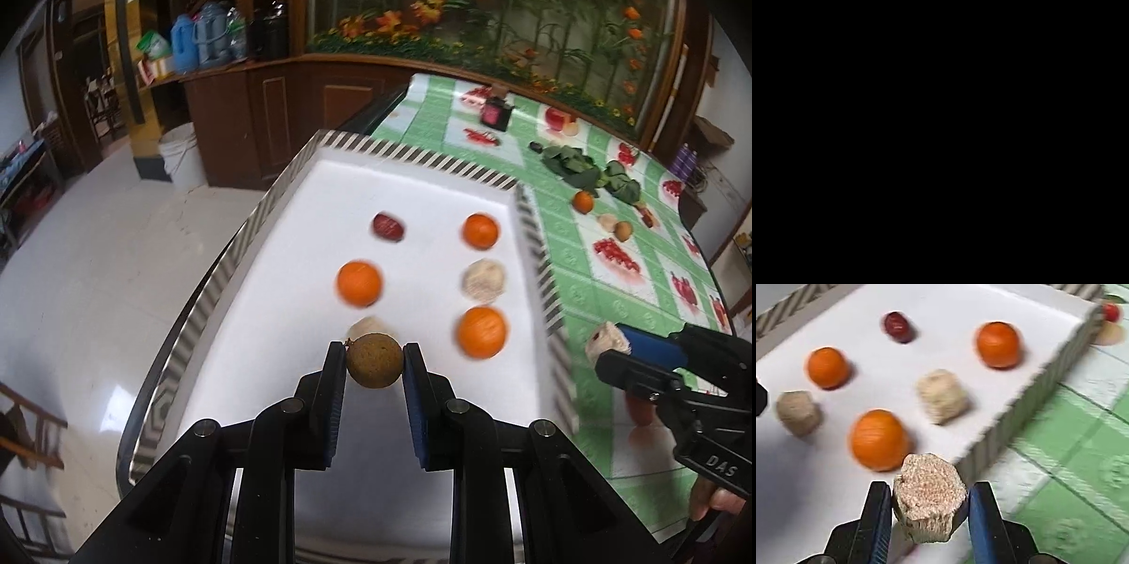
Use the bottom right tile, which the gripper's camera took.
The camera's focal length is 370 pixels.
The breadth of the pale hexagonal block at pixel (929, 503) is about 2 centimetres.
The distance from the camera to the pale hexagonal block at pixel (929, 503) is 11 centimetres.
